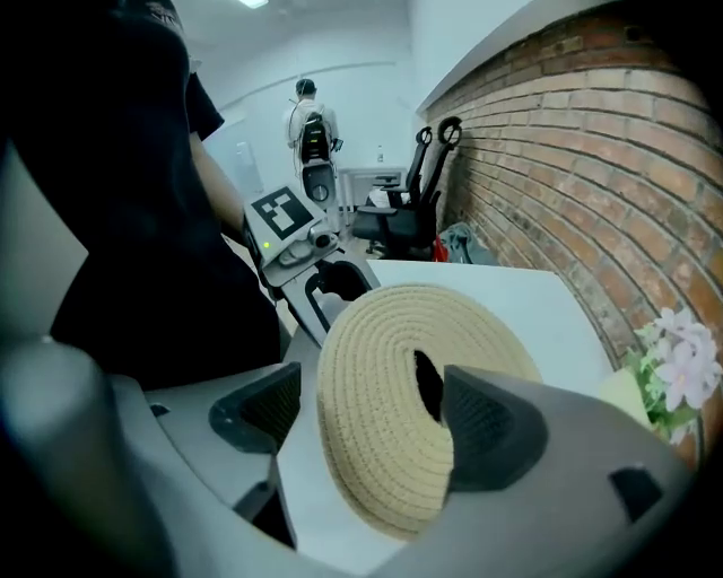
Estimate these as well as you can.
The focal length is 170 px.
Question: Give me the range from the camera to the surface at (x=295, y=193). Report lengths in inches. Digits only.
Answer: 7.1

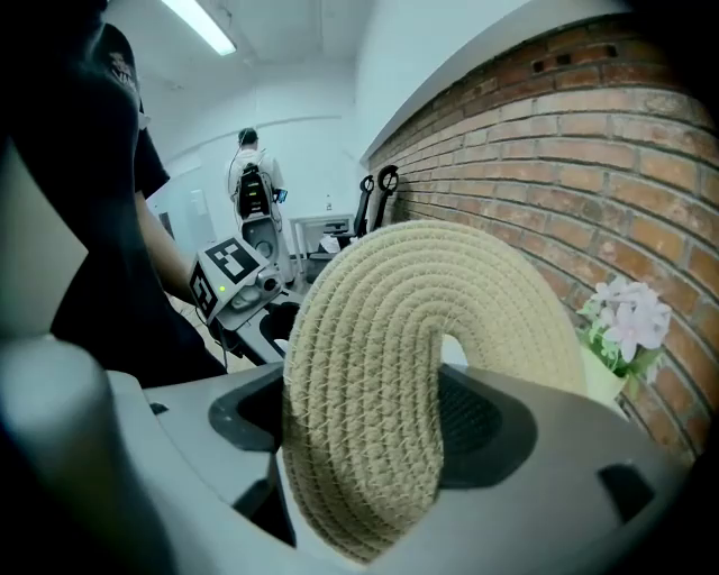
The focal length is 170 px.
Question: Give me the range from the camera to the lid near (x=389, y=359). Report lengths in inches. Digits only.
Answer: 3.1

